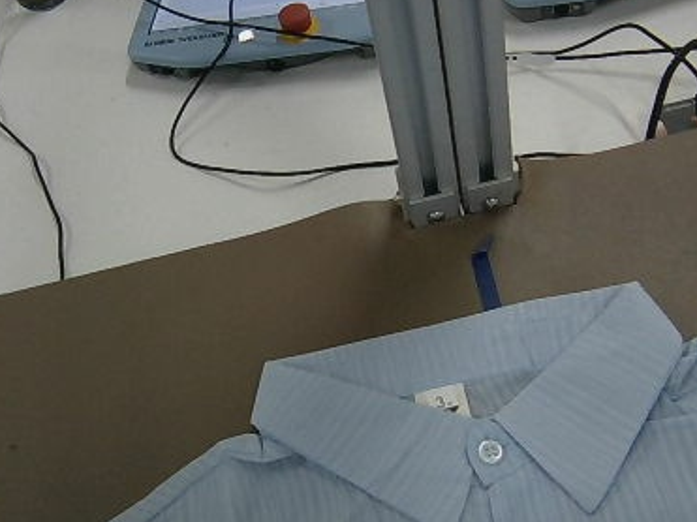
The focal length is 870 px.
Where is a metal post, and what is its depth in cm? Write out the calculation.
Position in the image: (438, 25)
Edges: (372, 32), (500, 8)
Size in the image = sqrt((500 - 372)^2 + (32 - 8)^2) = 130 px
True size: about 6.0 cm
Distance = focal length * true size / size in the image = 870 * 6.0 / 130 = 40.2 cm
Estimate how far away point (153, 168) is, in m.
0.766
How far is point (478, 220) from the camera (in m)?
0.507
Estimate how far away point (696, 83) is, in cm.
67.3
